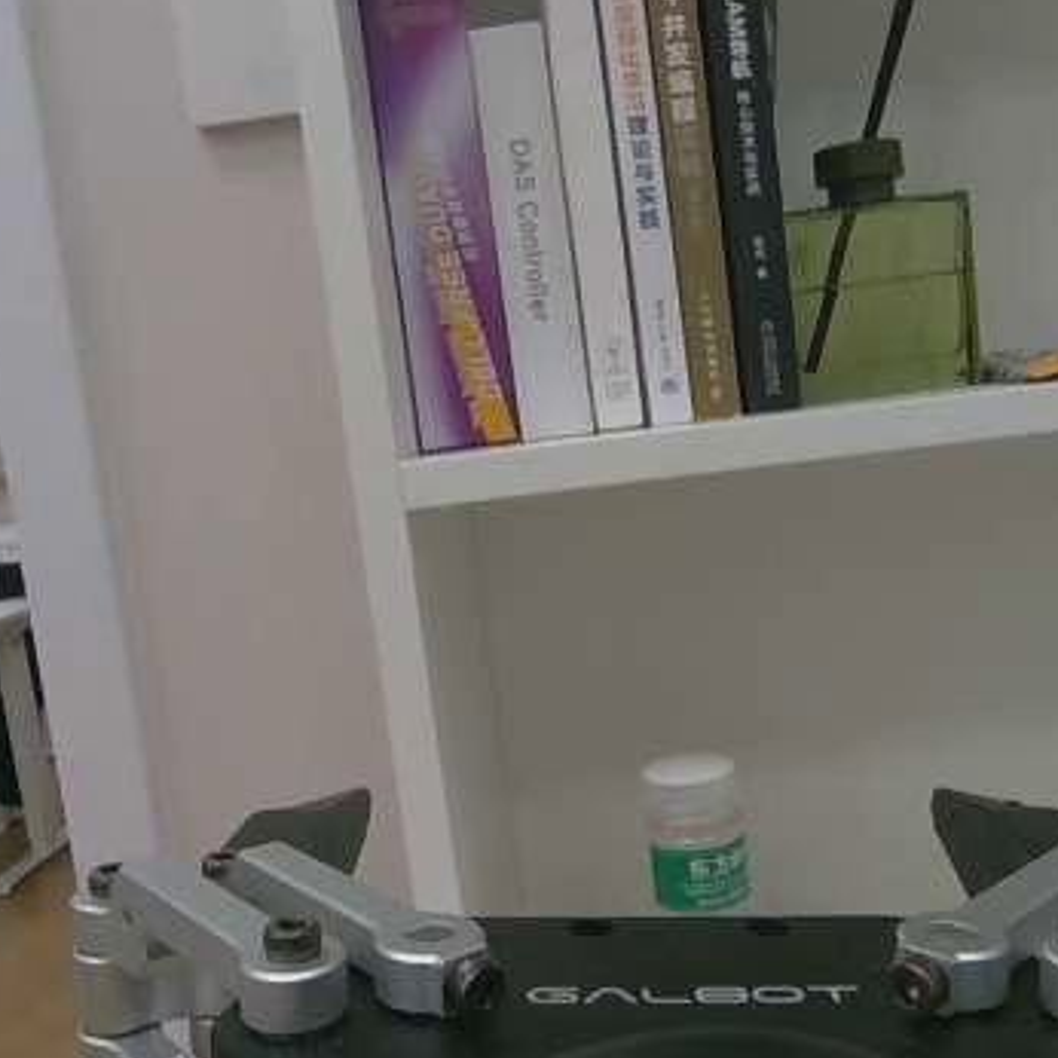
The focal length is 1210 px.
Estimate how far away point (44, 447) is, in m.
0.686
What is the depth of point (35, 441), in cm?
68.6
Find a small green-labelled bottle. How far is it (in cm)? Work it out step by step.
Position in the image: (695, 836)
Opposite edges: (650, 838), (744, 831)
Apparent span = √((744 − 650)² + (838 − 831)²) = 94 px
Real span ≈ 3.9 cm
Depth = focal length × real span / apparent span = 1210 × 3.9 / 94 = 50.2 cm
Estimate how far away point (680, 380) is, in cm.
49.6
